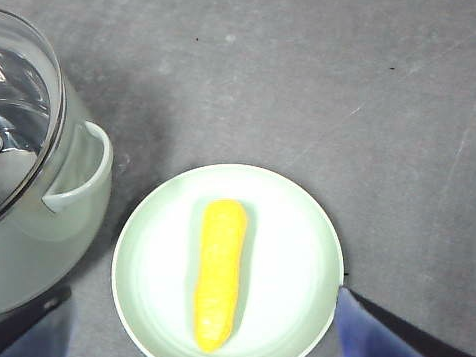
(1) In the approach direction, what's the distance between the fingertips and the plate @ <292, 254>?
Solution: I'd say 250 mm.
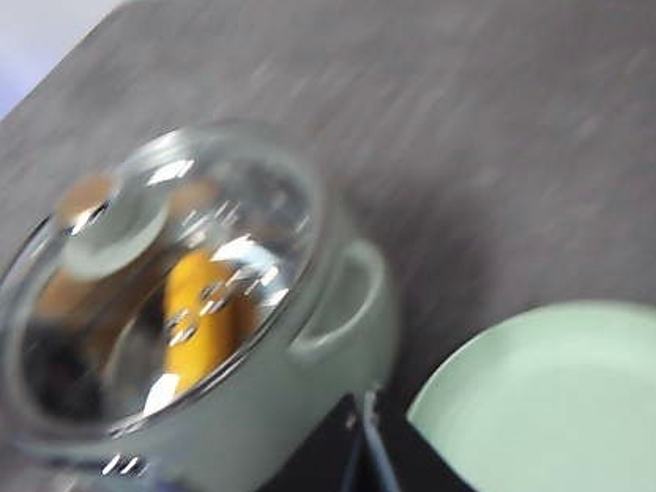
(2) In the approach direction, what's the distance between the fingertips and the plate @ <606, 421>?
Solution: I'd say 223 mm.
